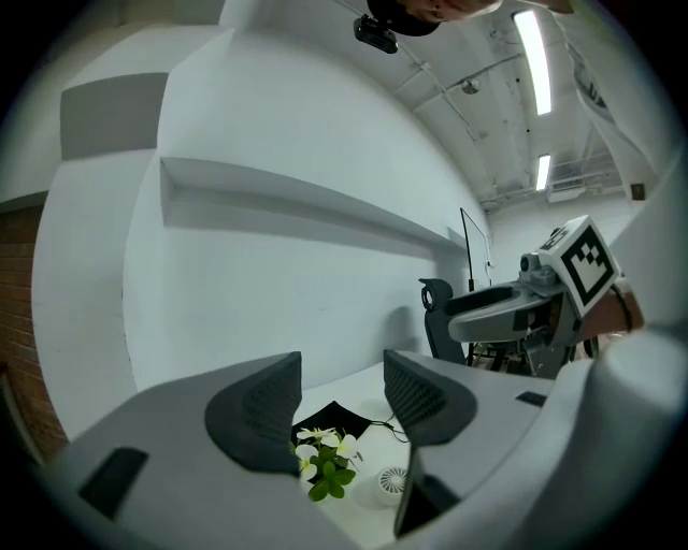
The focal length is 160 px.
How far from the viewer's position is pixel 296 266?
60.2 cm

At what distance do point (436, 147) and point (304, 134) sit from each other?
80.56 inches

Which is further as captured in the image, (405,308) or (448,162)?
(448,162)

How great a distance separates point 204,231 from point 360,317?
2.364ft

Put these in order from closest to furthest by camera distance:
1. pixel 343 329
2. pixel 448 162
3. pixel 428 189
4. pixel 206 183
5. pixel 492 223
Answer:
pixel 206 183, pixel 343 329, pixel 428 189, pixel 448 162, pixel 492 223

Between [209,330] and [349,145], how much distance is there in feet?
3.01

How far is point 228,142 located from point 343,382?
90.1 centimetres

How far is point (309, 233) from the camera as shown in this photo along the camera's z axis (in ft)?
2.12

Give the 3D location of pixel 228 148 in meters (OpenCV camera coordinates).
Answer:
(-0.334, -0.360, 0.337)

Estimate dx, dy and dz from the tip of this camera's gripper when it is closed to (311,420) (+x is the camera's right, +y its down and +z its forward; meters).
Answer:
(-0.097, 0.345, 0.233)

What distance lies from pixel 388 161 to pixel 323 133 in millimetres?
431

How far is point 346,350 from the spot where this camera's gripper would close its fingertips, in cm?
65.8

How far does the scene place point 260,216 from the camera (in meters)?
0.54

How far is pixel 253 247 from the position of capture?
515 millimetres

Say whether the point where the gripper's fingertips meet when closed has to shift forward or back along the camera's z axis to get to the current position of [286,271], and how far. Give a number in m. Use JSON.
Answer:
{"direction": "forward", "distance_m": 0.469}

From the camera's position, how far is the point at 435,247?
1.34 metres

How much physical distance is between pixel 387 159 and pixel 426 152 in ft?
2.98

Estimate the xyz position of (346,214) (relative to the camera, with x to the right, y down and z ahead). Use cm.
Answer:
(1.1, -28.4, 74.9)

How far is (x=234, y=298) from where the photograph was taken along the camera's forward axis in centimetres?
46.7

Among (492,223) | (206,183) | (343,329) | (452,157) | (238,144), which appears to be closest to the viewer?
(238,144)

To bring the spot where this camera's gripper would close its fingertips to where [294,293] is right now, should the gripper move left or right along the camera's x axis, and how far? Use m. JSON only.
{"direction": "left", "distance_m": 0.196}

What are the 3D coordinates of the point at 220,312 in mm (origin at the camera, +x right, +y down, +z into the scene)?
(-392, 123, 436)

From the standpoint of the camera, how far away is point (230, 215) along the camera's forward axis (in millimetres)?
473

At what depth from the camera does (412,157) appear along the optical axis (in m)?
1.02

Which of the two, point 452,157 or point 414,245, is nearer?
point 414,245

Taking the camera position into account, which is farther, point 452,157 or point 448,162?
point 452,157

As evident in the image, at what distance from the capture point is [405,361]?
0.260 feet
